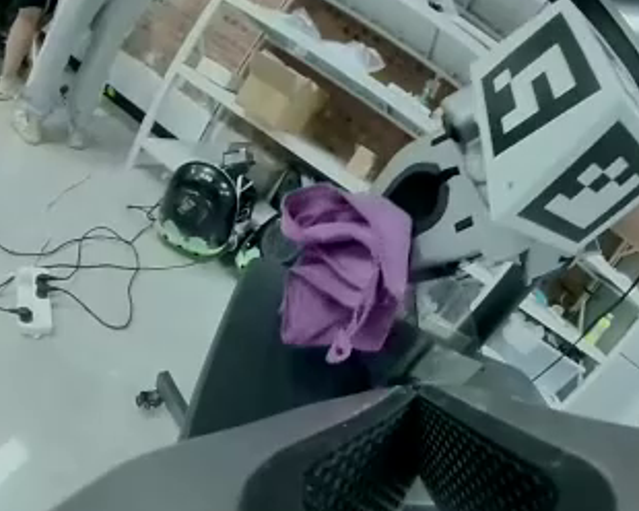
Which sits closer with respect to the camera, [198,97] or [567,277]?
[567,277]

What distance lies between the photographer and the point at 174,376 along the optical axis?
2.862ft

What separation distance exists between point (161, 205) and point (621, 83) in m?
1.392

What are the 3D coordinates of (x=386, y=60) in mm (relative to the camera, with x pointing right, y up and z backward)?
(378, 1266, -1770)

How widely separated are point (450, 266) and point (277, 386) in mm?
139

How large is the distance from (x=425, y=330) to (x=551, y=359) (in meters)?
1.760

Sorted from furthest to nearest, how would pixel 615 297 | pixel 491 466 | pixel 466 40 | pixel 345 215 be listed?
pixel 615 297 > pixel 466 40 > pixel 345 215 > pixel 491 466

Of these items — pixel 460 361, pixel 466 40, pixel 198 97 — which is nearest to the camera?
pixel 460 361

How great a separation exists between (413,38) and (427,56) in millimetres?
176

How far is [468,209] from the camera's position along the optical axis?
14.8cm

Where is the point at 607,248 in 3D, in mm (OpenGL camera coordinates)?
(2094, 25, -1668)

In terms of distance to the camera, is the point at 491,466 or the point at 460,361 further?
the point at 460,361

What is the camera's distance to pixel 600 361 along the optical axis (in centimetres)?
134.5

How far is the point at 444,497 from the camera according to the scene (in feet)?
0.284

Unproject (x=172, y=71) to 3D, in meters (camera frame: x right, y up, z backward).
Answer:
(-0.811, 0.927, -1.477)

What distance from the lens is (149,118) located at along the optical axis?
1584 millimetres

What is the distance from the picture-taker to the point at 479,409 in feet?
0.270

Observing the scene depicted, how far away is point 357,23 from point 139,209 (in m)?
1.697

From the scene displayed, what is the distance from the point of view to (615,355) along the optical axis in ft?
4.389

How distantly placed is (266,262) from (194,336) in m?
0.830

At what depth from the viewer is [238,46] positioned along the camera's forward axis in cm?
201.0

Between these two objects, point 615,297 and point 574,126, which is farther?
point 615,297

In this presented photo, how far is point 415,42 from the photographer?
5.058ft
